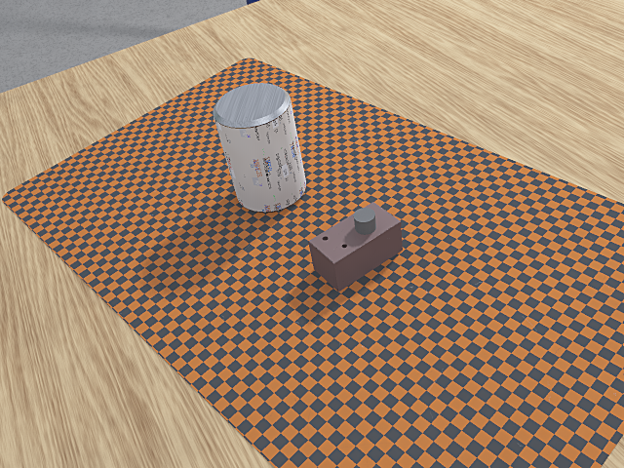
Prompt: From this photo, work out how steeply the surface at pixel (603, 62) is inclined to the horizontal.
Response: 0°

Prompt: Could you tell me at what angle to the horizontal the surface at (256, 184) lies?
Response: 90°

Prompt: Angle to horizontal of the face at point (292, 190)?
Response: 90°

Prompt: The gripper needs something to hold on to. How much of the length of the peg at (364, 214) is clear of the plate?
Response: 15 mm

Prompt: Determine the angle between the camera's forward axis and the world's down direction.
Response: 47°

